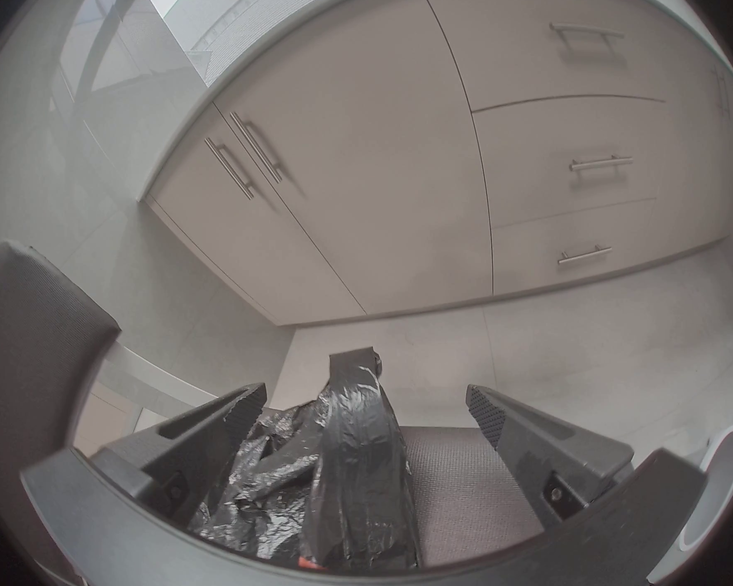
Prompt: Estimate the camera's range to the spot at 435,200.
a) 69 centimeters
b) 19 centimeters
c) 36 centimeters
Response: c)

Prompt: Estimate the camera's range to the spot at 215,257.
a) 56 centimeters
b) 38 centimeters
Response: a)

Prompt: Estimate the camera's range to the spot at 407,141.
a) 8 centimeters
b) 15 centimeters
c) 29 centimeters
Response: c)

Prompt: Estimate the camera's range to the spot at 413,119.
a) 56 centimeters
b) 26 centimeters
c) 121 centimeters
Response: b)

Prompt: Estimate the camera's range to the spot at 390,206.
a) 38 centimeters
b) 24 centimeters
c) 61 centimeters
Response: a)

